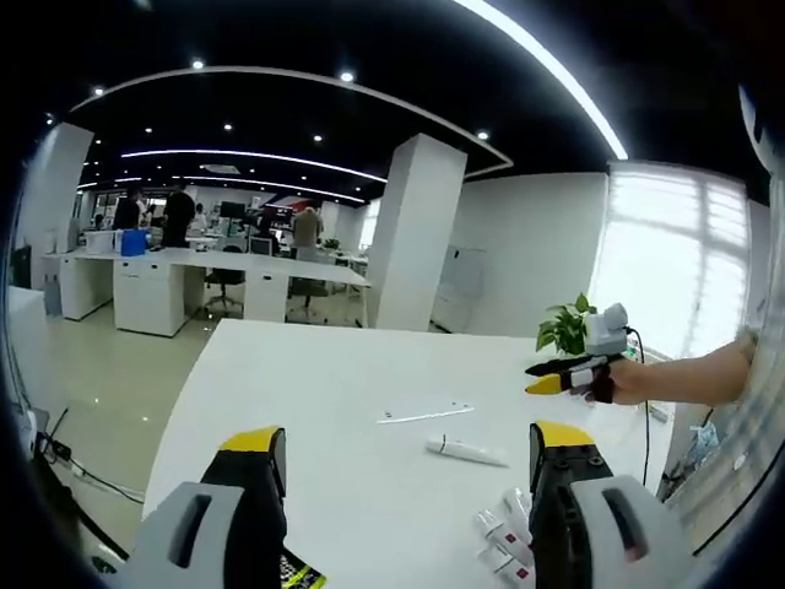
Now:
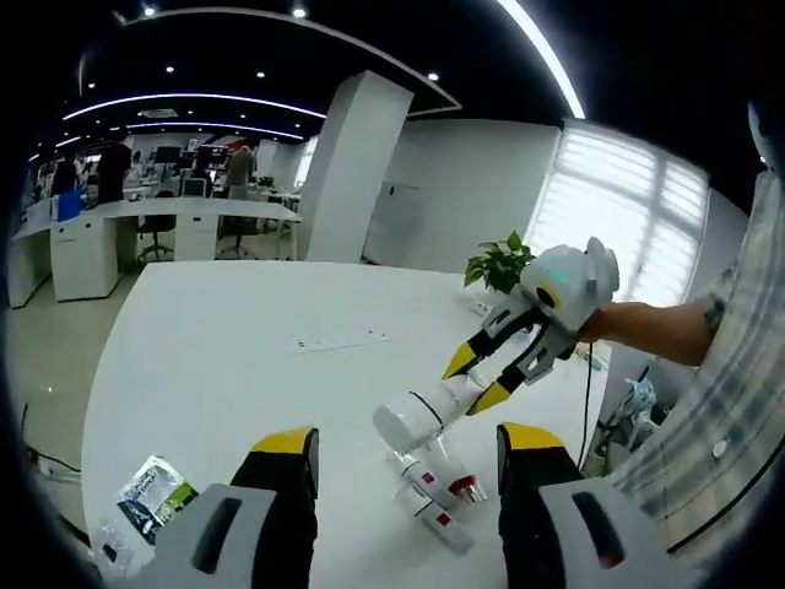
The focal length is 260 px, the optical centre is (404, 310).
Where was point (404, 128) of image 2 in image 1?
[462, 190]
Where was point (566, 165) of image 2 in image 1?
[617, 211]
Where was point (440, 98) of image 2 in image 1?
[493, 157]
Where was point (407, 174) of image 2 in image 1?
[471, 237]
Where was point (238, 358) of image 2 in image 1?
[327, 427]
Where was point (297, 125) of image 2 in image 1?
[358, 188]
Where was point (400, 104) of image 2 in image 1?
[456, 166]
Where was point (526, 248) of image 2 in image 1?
[593, 308]
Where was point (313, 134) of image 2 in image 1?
[374, 197]
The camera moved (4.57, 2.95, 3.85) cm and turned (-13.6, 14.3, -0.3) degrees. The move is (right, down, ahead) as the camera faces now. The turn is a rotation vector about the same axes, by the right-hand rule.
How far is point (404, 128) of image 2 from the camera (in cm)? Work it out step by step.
Match in image 1: (462, 190)
Lens distortion: too large to triangulate
Depth ≈ 327.0 cm
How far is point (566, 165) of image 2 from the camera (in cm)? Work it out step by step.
Match in image 1: (617, 211)
Lens distortion: too large to triangulate
Depth ≈ 187.6 cm
